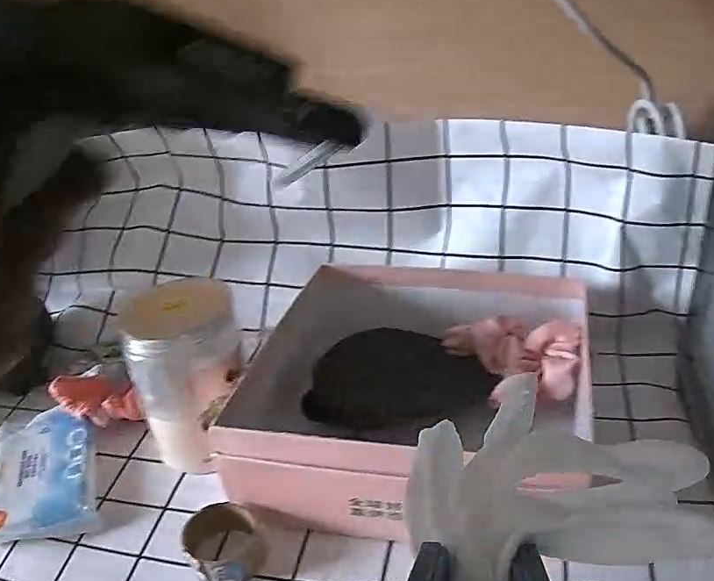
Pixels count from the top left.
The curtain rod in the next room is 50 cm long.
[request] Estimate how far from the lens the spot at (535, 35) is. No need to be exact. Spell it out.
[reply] Forty-two centimetres
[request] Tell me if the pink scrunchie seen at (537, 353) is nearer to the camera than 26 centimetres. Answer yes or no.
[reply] No
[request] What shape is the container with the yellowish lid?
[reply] Roughly cylindrical
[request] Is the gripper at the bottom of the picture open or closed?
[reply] The gripper looks open, with its fingers spread apart.
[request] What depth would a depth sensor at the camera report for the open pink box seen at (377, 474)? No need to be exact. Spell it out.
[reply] Thirty-one centimetres
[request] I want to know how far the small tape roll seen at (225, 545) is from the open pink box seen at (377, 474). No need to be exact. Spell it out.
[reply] Ten centimetres
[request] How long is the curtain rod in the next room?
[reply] The curtain rod in the next room is 50 cm long.
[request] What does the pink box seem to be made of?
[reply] It seems to be made of cardboard.
